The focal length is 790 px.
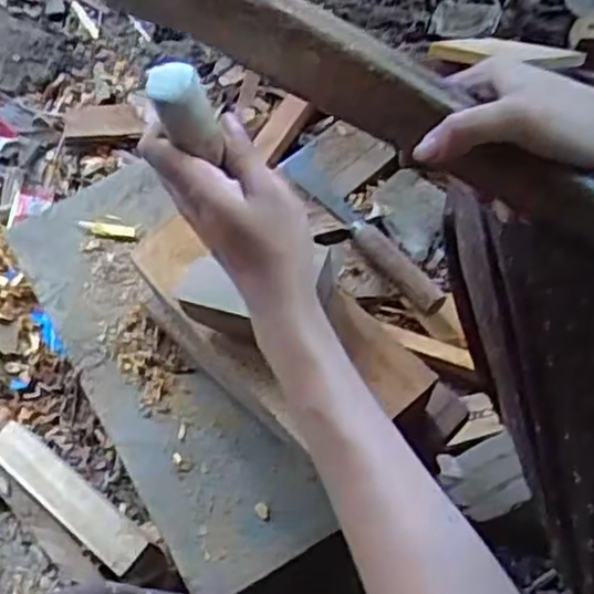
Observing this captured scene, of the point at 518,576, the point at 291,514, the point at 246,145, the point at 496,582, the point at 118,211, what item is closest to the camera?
the point at 496,582

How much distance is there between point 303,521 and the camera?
673 mm

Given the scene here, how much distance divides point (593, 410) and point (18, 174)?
0.80 meters

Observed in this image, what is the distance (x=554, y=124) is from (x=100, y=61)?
894mm

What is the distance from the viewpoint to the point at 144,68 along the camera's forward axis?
3.791 feet

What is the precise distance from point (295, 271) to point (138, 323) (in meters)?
0.37

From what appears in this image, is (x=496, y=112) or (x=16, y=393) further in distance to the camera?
(x=16, y=393)

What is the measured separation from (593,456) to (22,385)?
24.46 inches

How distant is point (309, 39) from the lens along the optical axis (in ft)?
1.48

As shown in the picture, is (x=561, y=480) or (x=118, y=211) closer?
(x=561, y=480)

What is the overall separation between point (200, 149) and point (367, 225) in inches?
20.27

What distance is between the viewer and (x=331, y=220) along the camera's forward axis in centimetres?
94.5

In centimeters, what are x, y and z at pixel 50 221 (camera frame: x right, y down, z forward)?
(-26.9, -8.2, 85.5)

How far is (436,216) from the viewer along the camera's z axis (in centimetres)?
96.3

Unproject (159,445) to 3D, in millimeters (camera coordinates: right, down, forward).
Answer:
(-125, 135, 710)

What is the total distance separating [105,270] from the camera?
0.81 metres

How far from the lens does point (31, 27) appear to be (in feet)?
3.85

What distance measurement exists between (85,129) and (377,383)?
0.64m

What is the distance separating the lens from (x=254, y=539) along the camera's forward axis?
0.67 metres

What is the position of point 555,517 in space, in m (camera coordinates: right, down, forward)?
(0.167, 0.143, 0.514)

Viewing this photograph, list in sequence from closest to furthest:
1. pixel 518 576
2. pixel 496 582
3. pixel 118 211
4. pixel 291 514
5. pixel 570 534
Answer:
1. pixel 496 582
2. pixel 570 534
3. pixel 291 514
4. pixel 518 576
5. pixel 118 211

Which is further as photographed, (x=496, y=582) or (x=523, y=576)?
(x=523, y=576)

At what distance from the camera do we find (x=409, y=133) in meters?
0.44
